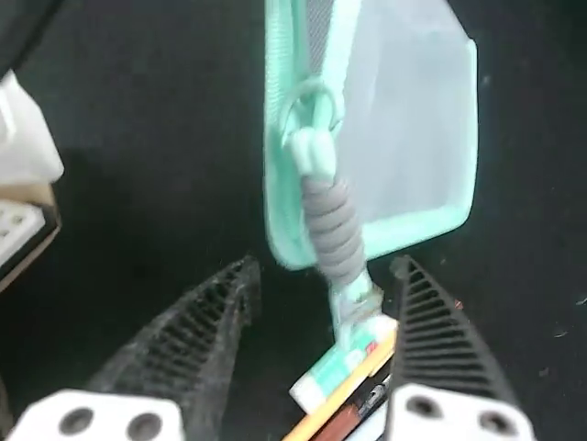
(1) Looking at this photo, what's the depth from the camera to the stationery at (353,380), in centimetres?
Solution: That's 25.2 centimetres.
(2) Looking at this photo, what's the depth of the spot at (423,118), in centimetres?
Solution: That's 28.3 centimetres.
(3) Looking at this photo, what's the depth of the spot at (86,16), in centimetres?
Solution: That's 24.2 centimetres.
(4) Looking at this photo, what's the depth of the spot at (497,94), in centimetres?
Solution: That's 30.1 centimetres.
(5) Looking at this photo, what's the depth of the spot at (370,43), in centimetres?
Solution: That's 27.5 centimetres.
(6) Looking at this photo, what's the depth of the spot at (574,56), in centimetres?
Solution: That's 32.0 centimetres.
